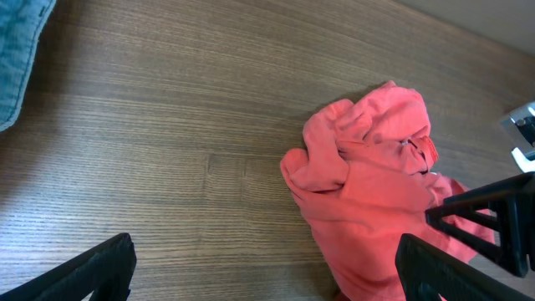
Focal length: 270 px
how far left-right is the red cloth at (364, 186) relative to the hand -> right 87 mm
Robot, how far forward along the gripper's axis is the red cloth from your fingertips? -> approx. 132 mm
